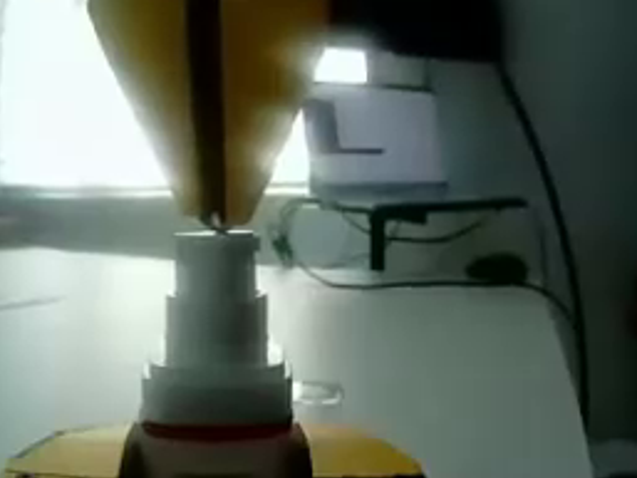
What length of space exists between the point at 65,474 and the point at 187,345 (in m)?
0.03

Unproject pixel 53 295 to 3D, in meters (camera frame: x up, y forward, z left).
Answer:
(-0.079, 0.621, 0.340)

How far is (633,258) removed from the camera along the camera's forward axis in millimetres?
929

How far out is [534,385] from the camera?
0.32m

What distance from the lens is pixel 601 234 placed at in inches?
37.76

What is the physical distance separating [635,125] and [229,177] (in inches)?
42.52

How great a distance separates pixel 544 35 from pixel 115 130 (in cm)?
131.7

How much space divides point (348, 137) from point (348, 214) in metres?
0.15

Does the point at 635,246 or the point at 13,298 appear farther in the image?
the point at 635,246

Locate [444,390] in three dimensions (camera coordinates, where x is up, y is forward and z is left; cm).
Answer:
(-9.6, 32.6, -8.5)

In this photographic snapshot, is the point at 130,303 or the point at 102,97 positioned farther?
the point at 102,97

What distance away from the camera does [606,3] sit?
90.6 centimetres

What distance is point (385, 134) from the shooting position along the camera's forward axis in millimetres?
1023

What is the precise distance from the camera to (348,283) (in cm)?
77.6

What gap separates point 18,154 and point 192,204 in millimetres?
2047

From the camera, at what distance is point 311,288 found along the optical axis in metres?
0.73

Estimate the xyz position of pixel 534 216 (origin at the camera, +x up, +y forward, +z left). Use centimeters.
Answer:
(3.7, 100.1, -43.9)

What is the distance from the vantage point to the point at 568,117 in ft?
3.16

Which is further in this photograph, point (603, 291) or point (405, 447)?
point (603, 291)

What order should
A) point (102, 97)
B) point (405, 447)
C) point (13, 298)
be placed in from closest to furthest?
point (405, 447)
point (13, 298)
point (102, 97)

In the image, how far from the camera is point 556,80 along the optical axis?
0.97 metres

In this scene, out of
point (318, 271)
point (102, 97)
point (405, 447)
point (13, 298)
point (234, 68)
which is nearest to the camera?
point (234, 68)

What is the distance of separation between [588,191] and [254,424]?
104.6cm
